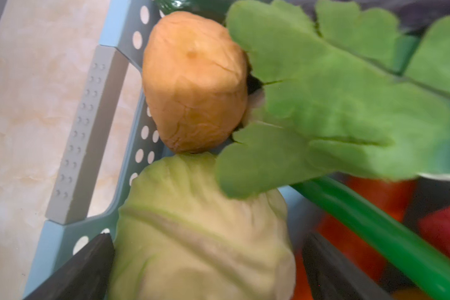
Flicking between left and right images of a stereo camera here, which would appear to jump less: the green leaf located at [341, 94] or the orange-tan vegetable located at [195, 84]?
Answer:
the orange-tan vegetable
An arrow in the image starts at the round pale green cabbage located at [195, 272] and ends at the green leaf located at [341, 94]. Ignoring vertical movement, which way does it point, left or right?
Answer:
right
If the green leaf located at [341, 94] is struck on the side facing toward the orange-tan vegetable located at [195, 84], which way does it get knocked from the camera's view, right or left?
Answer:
right
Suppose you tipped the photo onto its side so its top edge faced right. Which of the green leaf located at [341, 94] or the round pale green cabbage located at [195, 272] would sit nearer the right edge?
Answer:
the green leaf
